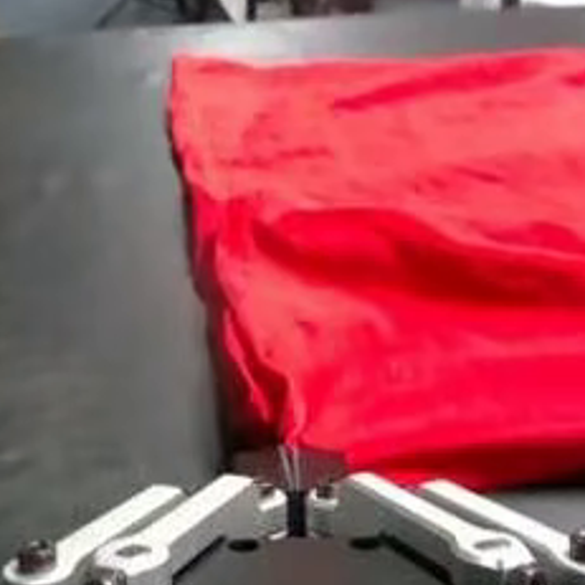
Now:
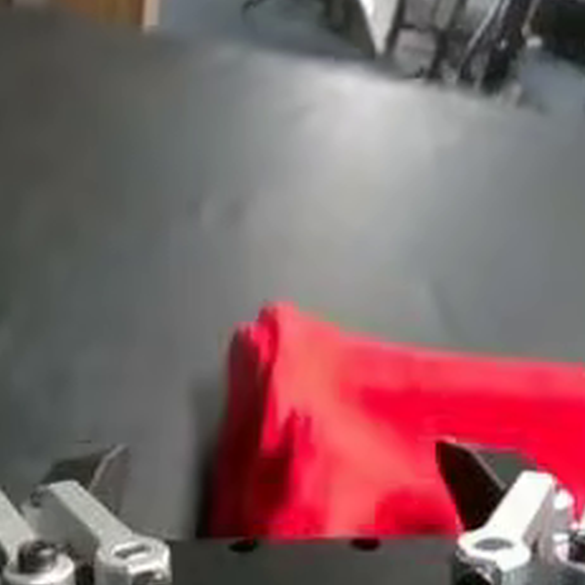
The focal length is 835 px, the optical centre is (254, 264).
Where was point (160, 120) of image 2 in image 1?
out of view
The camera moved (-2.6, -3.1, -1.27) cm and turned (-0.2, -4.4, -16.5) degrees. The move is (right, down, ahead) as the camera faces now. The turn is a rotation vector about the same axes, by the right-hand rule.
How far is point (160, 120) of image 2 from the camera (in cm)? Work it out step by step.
In image 1: out of view, so can't triangulate
Estimated depth ≈ 46.2 cm
